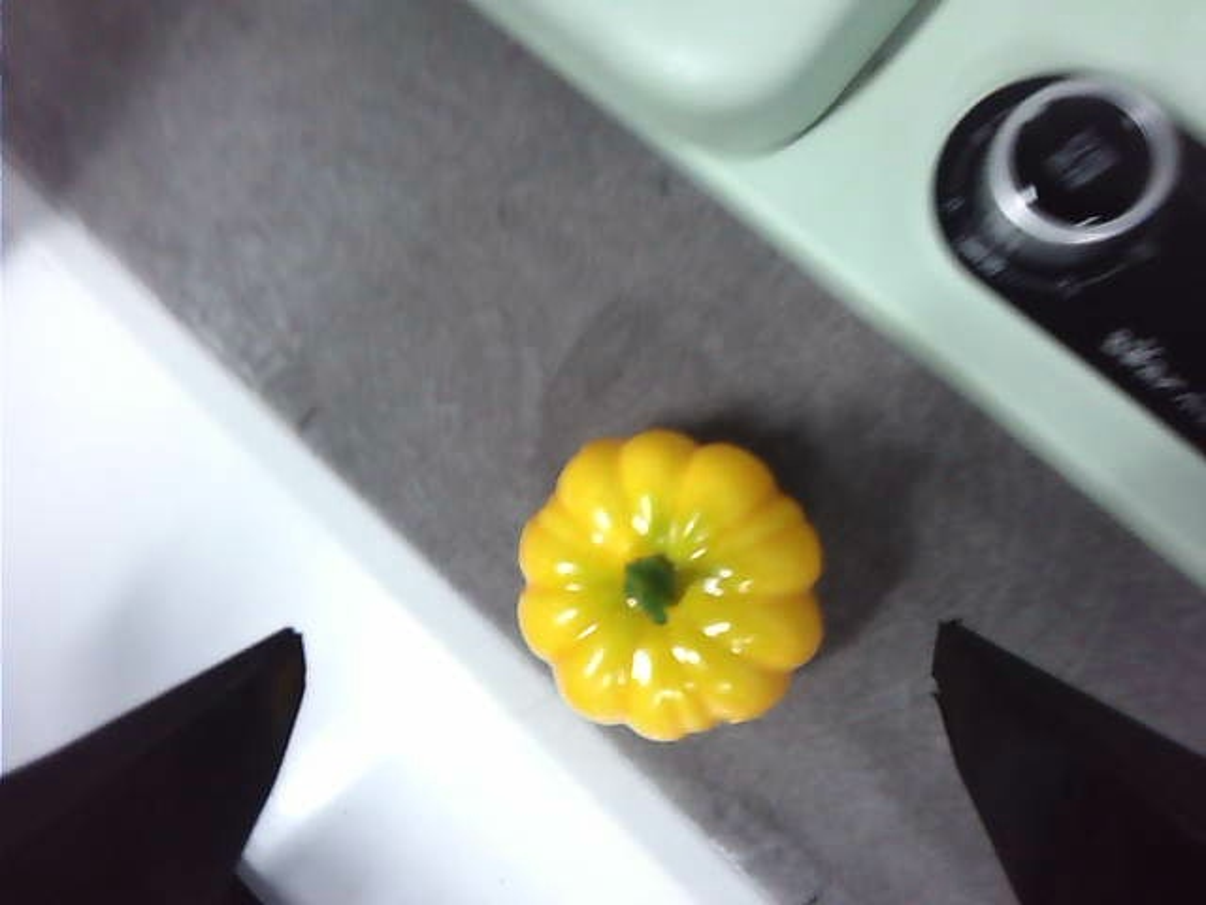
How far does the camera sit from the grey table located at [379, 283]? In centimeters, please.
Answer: about 28.4 cm
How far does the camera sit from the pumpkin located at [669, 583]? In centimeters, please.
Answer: about 20.6 cm
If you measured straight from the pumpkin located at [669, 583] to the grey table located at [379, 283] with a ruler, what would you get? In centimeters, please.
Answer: about 14.9 cm
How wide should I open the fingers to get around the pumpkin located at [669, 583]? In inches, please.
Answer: about 2.8 in
